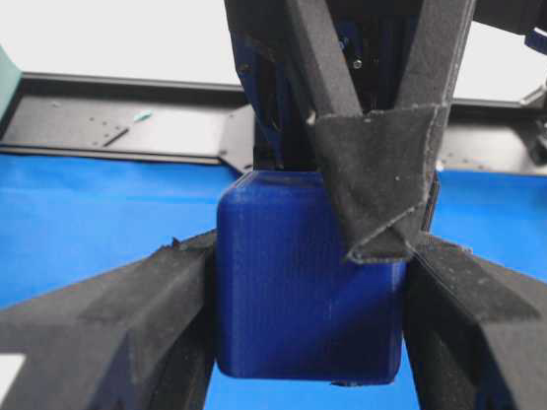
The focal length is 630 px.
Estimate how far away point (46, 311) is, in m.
0.096
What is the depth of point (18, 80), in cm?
79.6
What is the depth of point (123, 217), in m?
0.627
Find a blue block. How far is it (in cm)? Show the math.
Pixel: (306, 313)
Edges: (218, 275), (402, 280)
Apparent size = √((402 − 218)² + (280 − 275)²) = 184 px
Physical size ≈ 3.9 cm
Depth = focal length × physical size / apparent size = 630 × 3.9 / 184 = 13.4 cm
